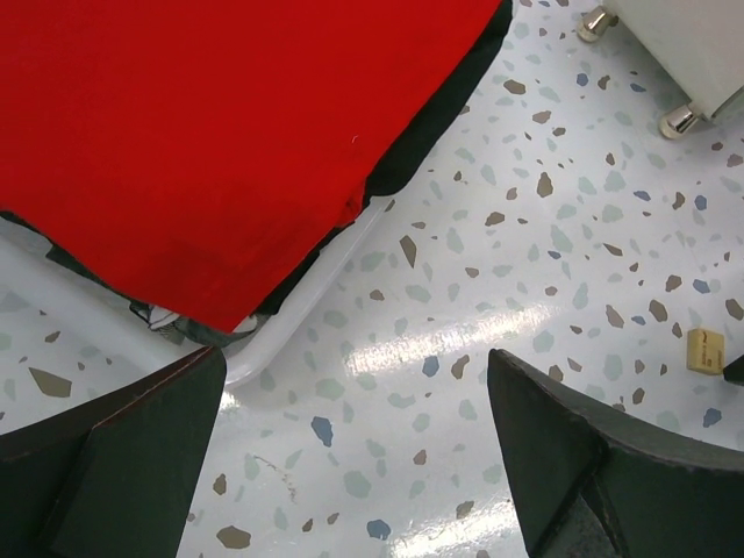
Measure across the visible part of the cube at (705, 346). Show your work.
Actual size ≈ 3.5 cm
Edge pixels: (705, 329), (705, 373)
Size in the image = 373 - 329 = 44 px
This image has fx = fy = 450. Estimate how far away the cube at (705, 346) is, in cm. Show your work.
Depth = focal length × actual size / size in the image = 450 × 3.5 / 44 = 35.8 cm
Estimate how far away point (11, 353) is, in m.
0.300
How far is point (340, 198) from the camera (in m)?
0.196
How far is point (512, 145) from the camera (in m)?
0.398
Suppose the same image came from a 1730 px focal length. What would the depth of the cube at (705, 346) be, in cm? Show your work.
Depth = focal length × actual size / size in the image = 1730 × 3.5 / 44 = 137.6 cm
